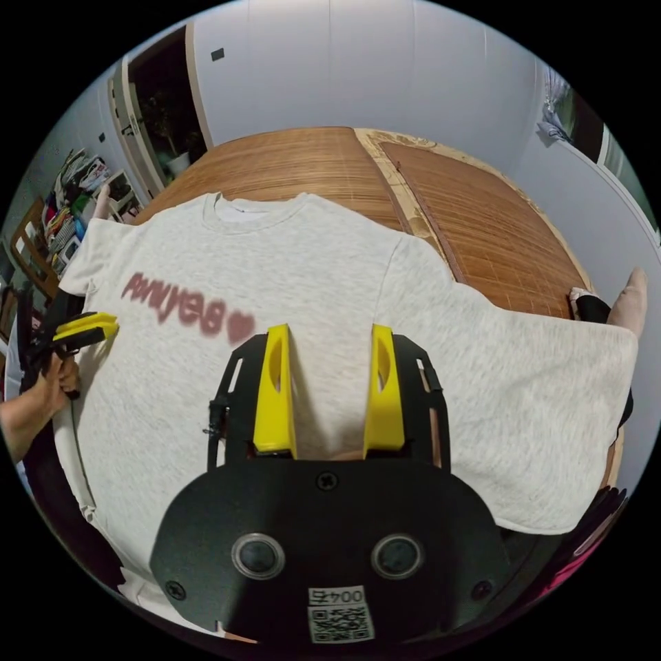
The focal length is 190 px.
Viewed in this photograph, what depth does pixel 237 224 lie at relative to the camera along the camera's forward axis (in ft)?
0.831

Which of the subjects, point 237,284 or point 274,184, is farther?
point 274,184

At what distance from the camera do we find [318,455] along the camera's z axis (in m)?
0.140

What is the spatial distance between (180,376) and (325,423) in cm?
15.7

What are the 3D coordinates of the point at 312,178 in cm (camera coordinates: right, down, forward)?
(-4.1, -32.5, 31.9)

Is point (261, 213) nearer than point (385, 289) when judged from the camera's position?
No

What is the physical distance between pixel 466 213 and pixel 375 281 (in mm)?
305

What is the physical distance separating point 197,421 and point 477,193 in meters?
0.729

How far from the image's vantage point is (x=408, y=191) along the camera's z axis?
0.997ft

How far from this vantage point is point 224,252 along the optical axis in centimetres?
22.9

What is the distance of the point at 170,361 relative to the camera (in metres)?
0.170

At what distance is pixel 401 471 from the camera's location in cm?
4.7

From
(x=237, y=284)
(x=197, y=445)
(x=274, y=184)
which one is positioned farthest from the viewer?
(x=274, y=184)

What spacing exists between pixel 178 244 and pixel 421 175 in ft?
1.813

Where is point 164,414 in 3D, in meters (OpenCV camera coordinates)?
(-0.176, 0.081, 0.148)

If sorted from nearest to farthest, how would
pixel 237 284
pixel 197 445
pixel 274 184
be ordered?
pixel 197 445 → pixel 237 284 → pixel 274 184

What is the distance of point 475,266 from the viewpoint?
0.220 metres

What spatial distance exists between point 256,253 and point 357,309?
0.493 feet

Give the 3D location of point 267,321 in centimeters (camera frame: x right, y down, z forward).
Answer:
(-6.4, -1.5, 18.6)

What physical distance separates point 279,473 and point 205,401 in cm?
15.3

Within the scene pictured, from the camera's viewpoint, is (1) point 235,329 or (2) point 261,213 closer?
(1) point 235,329

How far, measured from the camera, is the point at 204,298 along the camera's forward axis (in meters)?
0.200

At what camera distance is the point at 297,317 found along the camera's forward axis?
187mm
